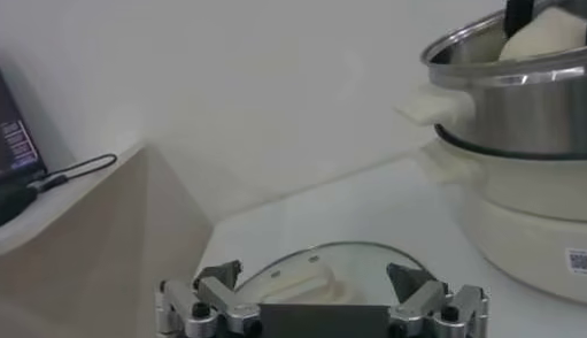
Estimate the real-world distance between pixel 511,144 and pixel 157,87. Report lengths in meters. roughly 0.570 m
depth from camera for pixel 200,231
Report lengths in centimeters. roughly 77.6 cm
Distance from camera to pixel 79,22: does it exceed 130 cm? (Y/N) N
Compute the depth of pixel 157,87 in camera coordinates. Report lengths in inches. roughly 26.3 in
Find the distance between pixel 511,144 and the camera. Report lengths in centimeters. roughly 28.2 cm
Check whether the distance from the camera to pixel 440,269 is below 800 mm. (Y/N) Y
